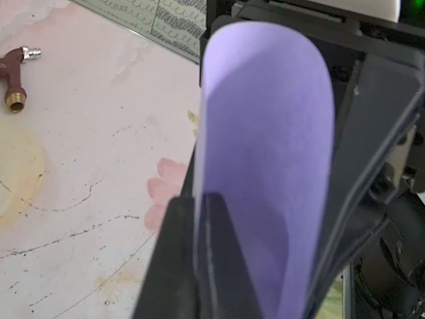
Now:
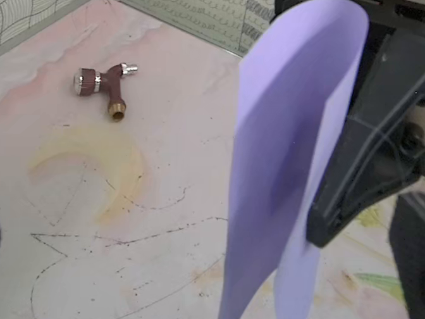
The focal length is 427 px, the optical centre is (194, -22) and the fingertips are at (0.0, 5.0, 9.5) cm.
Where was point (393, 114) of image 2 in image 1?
[375, 160]
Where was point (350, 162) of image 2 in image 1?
[332, 223]
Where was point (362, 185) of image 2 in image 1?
[340, 248]
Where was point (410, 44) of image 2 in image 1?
[383, 73]
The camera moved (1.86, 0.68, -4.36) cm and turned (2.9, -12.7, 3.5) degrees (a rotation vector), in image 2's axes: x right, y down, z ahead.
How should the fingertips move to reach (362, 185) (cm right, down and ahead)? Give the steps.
In image 1: (340, 248)
Lens distortion: small
With the camera's turn undone = (340, 248) rotated by (-2.9, 12.7, -3.5) degrees = (485, 300)
Parallax in x = 485 - 362 = 123 px
Pixels from centre = 485 - 194 = 291 px
Depth = (focal length · move right - pixels from centre · move ahead) / parallax = (427 · 1.86 - 291 · (-4.36)) / 123 = (794.22 - (-1268.76)) / 123 = 2062.98 / 123 = 16.8 cm
Right of the camera ≈ 6.6 cm
Down from the camera ≈ 7.6 cm
Offset = (right, down, depth) - fingertips = (6.6, 7.6, 16.8) - (0.0, 5.0, 9.5) = (6.6, 2.6, 7.3) cm
Between the fingers? no
